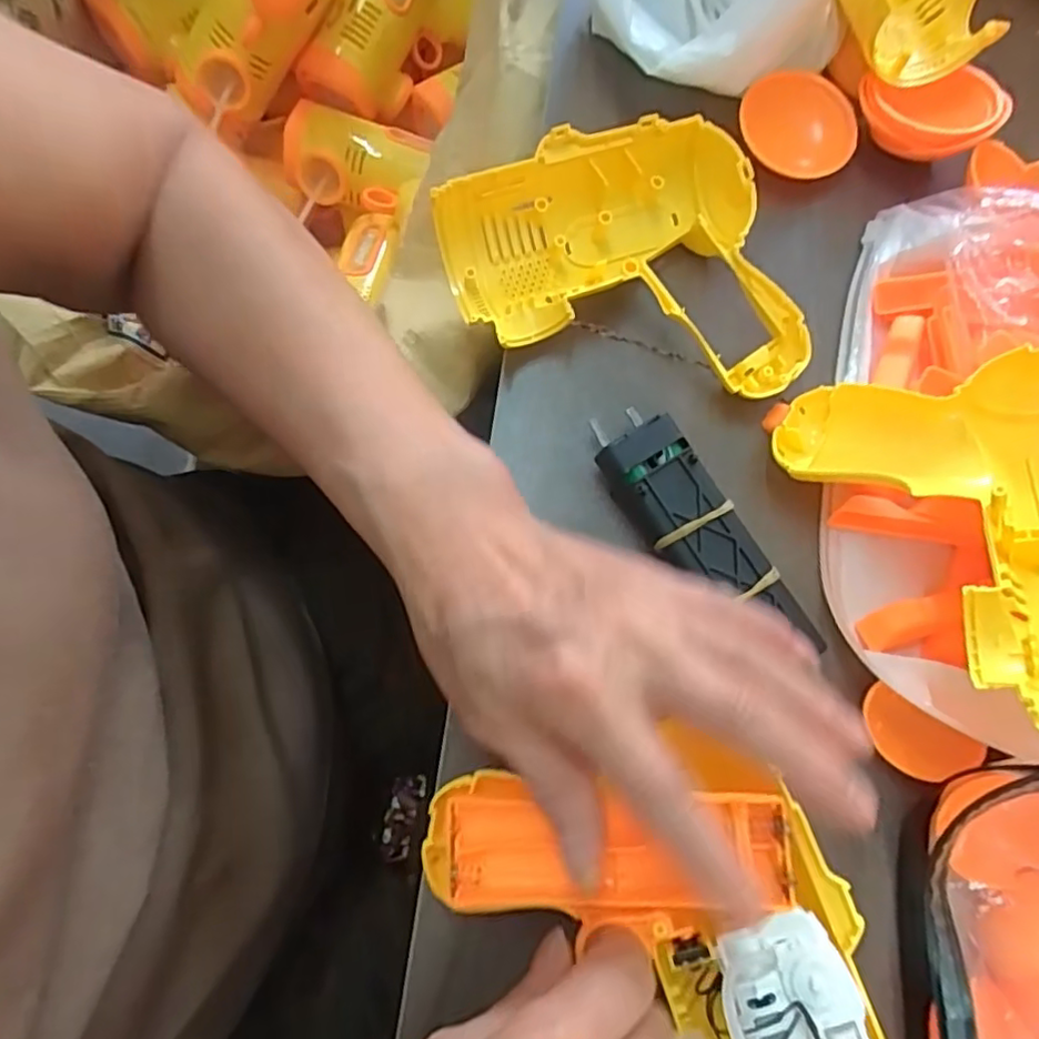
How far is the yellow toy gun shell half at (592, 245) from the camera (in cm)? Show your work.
Edges: (458, 308), (799, 308)
Physical size ≈ 14.4 cm
Size in the image = 799 - 458 = 341 px
Focal length ≈ 680 px
Depth = focal length · physical size / size in the image = 680 · 14.4 / 341 = 28.7 cm
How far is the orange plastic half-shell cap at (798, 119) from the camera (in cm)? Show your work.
Edges: (738, 124), (858, 124)
Physical size ≈ 5.6 cm
Size in the image = 858 - 738 = 120 px
Depth = focal length · physical size / size in the image = 680 · 5.6 / 120 = 31.7 cm
